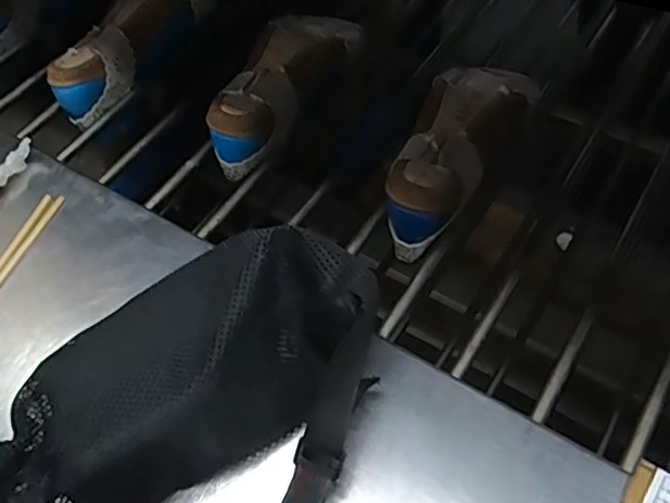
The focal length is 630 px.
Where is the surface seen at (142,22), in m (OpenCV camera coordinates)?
(-0.212, -0.252, 0.684)

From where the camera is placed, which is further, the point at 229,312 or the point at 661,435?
the point at 661,435

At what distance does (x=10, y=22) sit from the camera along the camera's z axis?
75.2 cm

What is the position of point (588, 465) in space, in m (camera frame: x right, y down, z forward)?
(0.157, 0.133, 0.401)

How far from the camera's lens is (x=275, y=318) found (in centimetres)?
40.1

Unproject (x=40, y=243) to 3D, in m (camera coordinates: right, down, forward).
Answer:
(-0.248, -0.006, 0.519)

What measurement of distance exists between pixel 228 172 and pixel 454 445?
338 mm

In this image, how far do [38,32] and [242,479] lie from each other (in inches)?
24.26

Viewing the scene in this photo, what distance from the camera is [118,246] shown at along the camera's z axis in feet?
1.689

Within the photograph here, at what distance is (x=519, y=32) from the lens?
3.757 ft

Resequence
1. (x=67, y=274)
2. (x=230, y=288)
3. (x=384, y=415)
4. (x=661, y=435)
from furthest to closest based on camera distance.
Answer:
(x=661, y=435), (x=67, y=274), (x=384, y=415), (x=230, y=288)

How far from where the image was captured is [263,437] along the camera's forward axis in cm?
41.1

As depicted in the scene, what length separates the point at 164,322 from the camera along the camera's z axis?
38.8 cm

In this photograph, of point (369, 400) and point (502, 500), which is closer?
point (502, 500)

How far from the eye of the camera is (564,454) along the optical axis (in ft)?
1.326

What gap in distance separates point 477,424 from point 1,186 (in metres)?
0.458

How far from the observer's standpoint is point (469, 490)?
389mm

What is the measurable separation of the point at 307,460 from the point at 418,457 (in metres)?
0.073

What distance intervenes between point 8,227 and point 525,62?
3.016 ft

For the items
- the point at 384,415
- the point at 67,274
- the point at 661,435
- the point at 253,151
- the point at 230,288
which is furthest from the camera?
the point at 661,435

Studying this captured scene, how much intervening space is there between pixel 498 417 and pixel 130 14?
1.848 ft

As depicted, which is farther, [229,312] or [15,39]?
[15,39]

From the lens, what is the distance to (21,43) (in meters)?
0.768
